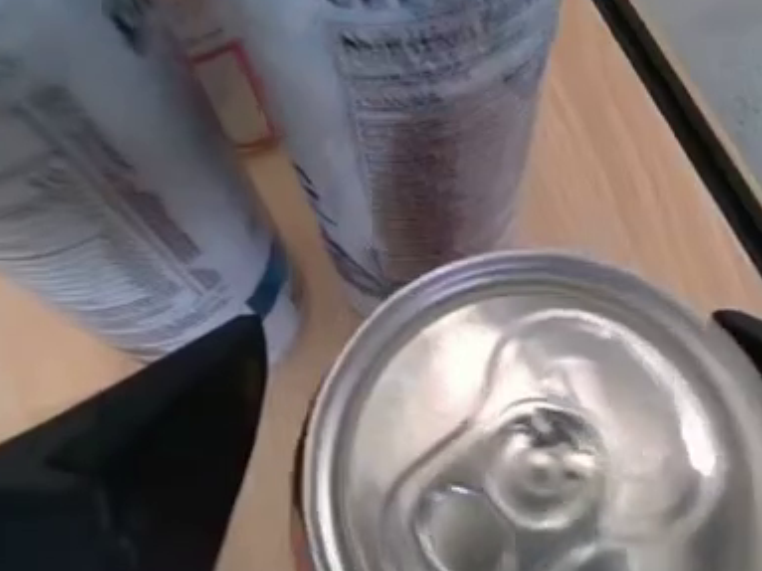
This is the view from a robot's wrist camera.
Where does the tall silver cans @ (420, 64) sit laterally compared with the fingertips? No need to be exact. 1 centimeter left
